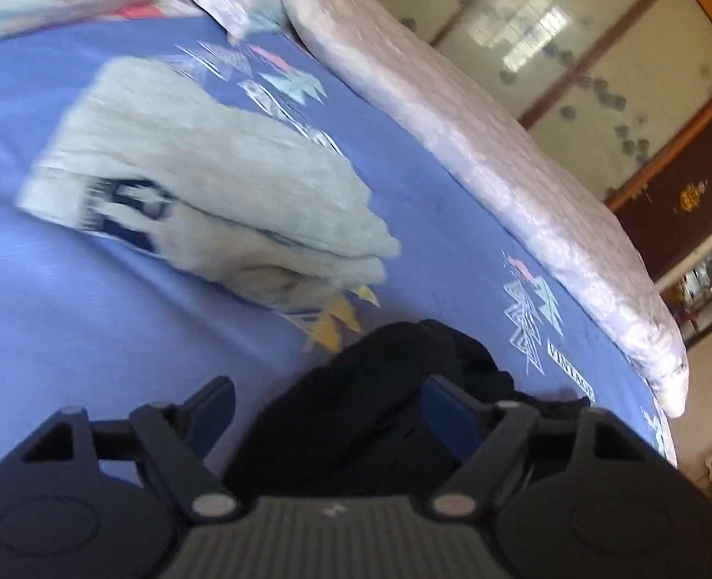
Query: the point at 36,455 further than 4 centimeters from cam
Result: Yes
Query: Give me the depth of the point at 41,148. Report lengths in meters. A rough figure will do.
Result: Looks like 0.22 meters.
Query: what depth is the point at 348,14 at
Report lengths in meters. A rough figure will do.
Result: About 0.83 meters from the camera.
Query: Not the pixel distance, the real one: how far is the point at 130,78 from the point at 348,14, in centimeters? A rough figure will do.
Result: It comes to 75 centimeters.
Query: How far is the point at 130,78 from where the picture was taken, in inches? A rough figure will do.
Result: It's about 12 inches away.
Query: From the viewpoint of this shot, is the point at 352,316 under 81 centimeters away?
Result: Yes
